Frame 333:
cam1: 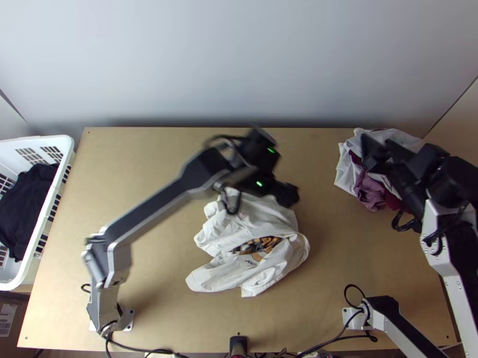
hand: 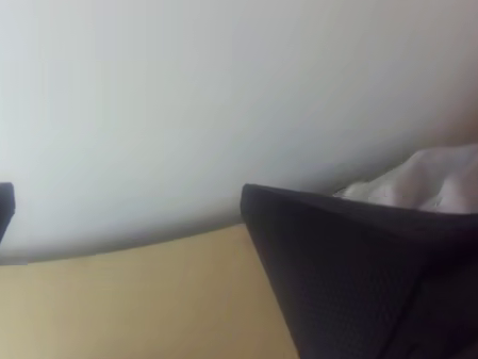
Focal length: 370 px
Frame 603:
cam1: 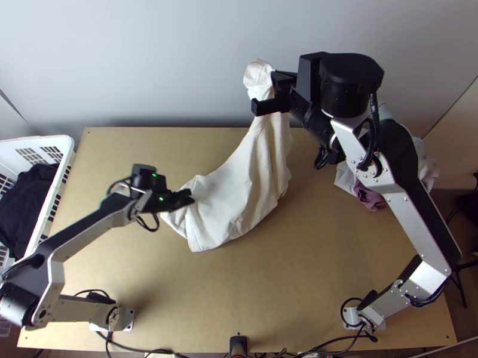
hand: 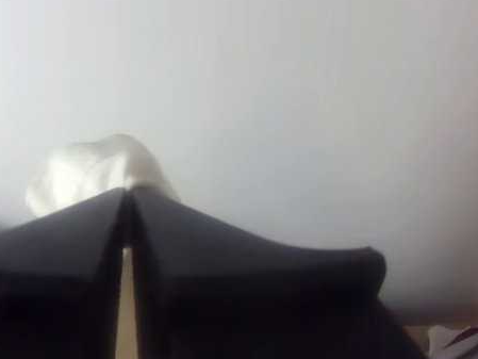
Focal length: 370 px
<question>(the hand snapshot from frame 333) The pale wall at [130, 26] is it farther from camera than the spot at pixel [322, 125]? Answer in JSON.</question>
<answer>{"result": false}</answer>
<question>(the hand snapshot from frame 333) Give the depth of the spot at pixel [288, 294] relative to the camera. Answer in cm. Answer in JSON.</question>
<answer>{"result_cm": 9.6}</answer>
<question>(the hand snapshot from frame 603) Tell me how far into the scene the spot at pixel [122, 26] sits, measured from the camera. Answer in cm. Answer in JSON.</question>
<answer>{"result_cm": 46.4}</answer>
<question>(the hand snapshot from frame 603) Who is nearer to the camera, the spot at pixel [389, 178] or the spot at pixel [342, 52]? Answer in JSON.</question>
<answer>{"result": "spot at pixel [342, 52]"}</answer>
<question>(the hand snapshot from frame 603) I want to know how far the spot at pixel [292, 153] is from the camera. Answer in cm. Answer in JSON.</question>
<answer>{"result_cm": 53.2}</answer>
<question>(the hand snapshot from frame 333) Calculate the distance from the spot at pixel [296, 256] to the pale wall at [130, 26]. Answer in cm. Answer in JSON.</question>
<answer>{"result_cm": 47.7}</answer>
